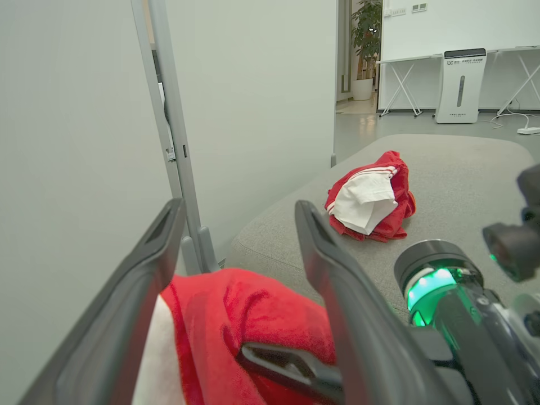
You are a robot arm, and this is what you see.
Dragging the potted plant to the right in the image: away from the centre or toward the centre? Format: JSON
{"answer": "away from the centre"}
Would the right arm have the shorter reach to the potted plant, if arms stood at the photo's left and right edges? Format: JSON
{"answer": "yes"}
